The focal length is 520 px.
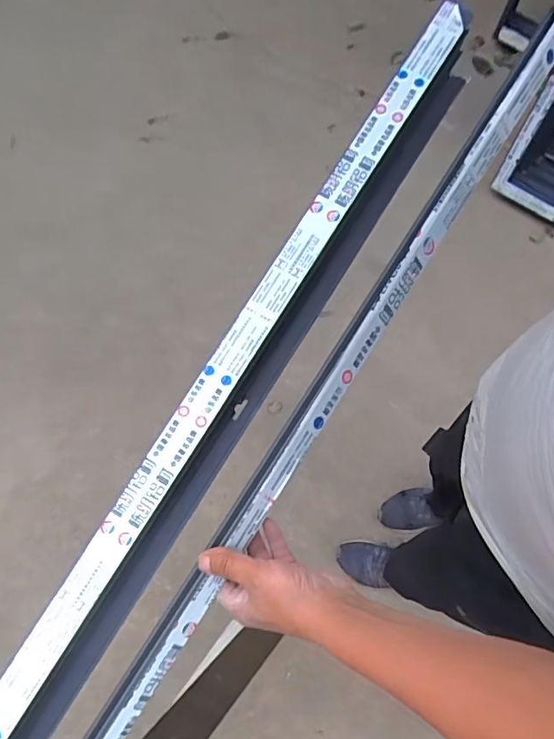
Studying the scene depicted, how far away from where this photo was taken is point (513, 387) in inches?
15.03

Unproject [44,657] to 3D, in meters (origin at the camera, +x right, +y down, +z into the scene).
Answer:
(-0.245, 0.305, 0.494)

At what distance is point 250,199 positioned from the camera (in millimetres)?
1899

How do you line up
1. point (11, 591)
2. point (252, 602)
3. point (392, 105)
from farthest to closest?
point (11, 591) → point (392, 105) → point (252, 602)

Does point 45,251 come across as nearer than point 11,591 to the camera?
No

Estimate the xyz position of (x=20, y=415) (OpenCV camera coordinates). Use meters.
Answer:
(-0.752, 0.152, 1.524)

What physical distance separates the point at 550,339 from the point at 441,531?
24.09 inches

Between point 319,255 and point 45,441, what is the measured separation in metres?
1.221

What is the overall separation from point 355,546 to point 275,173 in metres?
1.293

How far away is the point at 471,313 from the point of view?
5.454 feet

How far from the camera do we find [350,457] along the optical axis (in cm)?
144.2

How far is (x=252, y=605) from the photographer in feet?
1.350

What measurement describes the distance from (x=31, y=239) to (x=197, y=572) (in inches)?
60.11

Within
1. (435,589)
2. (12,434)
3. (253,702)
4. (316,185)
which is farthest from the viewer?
(316,185)

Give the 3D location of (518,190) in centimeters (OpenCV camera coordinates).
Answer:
(73.0, -50.8, 170.3)

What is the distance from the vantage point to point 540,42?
590mm

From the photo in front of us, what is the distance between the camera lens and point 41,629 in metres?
0.502

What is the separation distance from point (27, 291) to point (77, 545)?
0.851 metres

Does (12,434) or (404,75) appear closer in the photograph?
(404,75)

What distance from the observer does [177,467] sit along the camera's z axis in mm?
560

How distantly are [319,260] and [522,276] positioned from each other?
4.094 ft

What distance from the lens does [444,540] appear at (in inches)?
34.56

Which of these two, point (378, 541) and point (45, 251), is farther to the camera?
point (45, 251)
